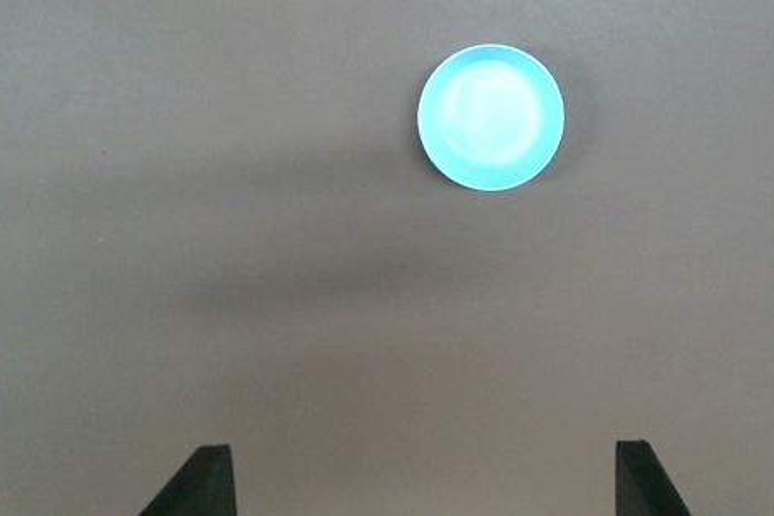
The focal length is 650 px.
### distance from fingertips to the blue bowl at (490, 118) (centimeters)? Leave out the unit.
42.5

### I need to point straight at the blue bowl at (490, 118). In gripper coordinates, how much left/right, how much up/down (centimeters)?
right: 3.3; up: 9.8

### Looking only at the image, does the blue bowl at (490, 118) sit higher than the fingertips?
yes

